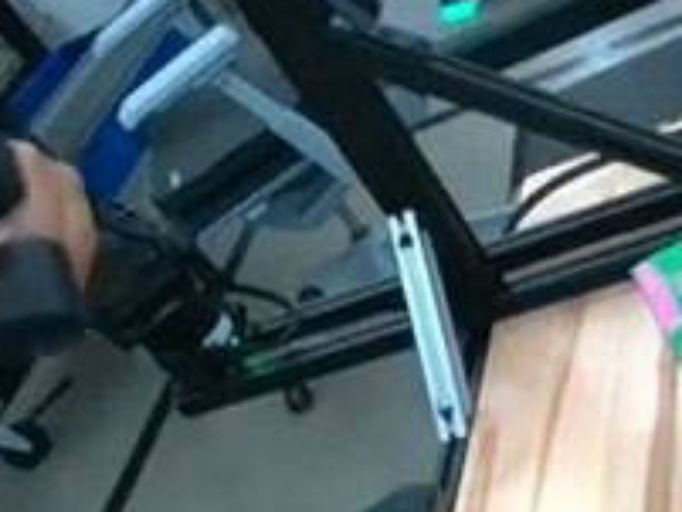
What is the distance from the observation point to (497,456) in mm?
676

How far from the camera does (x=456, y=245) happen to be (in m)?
0.77

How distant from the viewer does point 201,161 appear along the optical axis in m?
2.43

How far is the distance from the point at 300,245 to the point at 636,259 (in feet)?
6.54

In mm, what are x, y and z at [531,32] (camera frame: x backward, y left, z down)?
(-1102, -192, -223)

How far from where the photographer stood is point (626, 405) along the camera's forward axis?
0.64 metres

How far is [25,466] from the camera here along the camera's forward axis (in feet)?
10.20

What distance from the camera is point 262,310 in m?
0.96

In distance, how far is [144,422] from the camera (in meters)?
2.91

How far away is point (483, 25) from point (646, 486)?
0.65 metres

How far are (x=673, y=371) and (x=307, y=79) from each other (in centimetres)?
29.1

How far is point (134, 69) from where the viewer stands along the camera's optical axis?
284.7 centimetres

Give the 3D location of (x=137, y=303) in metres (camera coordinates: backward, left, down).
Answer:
(-0.897, 0.150, 0.039)

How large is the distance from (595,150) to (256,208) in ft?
5.95

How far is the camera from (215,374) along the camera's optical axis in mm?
936

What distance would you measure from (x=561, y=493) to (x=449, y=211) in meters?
0.23

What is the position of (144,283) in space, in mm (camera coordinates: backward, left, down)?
(-893, 144, 23)
